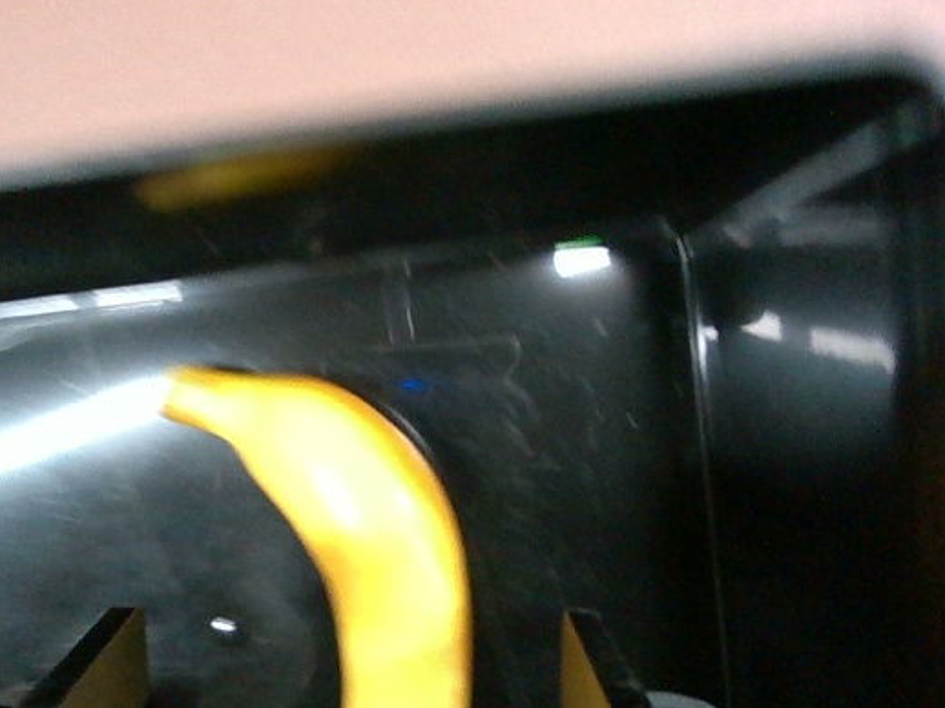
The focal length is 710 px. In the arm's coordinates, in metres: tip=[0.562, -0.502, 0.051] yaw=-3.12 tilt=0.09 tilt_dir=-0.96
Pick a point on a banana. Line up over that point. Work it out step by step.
Banana: pixel (373, 539)
Going straight down, the gripper lands at: (362, 621)
Offset right in the picture ≈ 0.003 m
Offset up in the picture ≈ 0.021 m
Picture right, in the arm's axes = (cos(yaw), sin(yaw)) = (cos(-3.12), sin(-3.12)) = (-1.000, -0.022)
Picture up, in the arm's axes = (-sin(yaw), cos(yaw)) = (0.022, -1.000)
Move = offset right × picture right + offset up × picture up = 0.003 × (-1.000, -0.022) + 0.021 × (0.022, -1.000) = (-0.003, -0.021) m
New position = tip + move = (0.562, -0.502) + (-0.003, -0.021) = (0.559, -0.523) m
Length of the move = √((-0.003)² + (-0.021)²) = 0.021 m
Lined up to begin with (within 0.02 m)? 0.021 ≥ 0.02, so no
